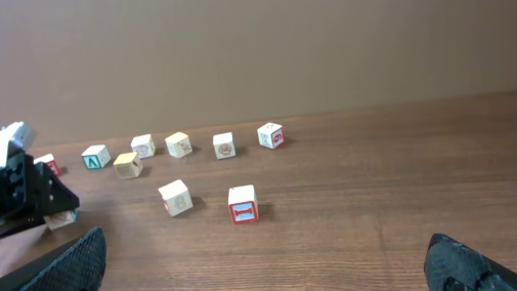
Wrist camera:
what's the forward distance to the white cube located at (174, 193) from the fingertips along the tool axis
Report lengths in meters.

It's 0.267 meters.

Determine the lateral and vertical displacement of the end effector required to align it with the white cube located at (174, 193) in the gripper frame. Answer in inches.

Shift 4.5 inches to the left and 6.8 inches down.

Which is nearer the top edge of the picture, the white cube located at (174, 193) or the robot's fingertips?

The white cube located at (174, 193) is closer to the top edge than the robot's fingertips.

